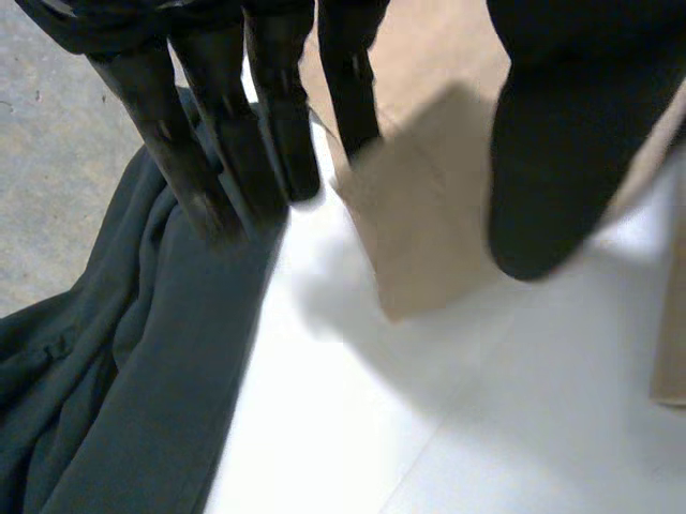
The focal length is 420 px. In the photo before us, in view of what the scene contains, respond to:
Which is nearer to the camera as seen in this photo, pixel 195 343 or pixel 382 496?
pixel 382 496

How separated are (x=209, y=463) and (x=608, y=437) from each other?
15.2 cm

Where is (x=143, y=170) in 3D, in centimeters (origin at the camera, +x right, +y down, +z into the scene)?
(-15.4, -6.9, 32.1)

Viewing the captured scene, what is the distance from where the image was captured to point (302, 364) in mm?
181

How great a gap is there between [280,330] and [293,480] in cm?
6.9

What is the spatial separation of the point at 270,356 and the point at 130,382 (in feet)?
0.227

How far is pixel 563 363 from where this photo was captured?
0.388 ft

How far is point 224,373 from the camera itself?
0.203 metres

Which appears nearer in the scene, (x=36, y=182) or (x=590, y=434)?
(x=590, y=434)

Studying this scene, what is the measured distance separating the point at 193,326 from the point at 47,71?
1.450ft

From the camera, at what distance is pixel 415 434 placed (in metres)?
0.134

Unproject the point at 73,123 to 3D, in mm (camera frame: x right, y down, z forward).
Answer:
(-325, -165, 501)

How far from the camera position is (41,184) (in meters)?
0.506

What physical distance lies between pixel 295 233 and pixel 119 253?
142 mm

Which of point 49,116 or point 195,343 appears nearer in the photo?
point 195,343

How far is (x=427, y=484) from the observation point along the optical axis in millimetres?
123

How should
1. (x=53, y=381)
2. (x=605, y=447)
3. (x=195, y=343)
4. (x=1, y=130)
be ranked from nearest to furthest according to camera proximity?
(x=605, y=447), (x=195, y=343), (x=53, y=381), (x=1, y=130)

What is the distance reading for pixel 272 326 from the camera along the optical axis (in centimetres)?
20.8

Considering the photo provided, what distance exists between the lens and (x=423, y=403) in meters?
0.138

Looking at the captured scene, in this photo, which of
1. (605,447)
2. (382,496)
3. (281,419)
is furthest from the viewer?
(281,419)

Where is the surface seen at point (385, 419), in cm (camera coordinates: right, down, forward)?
(1.4, 5.4, 14.3)

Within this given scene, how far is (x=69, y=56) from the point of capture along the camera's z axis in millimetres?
477

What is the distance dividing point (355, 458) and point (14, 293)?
0.575 meters
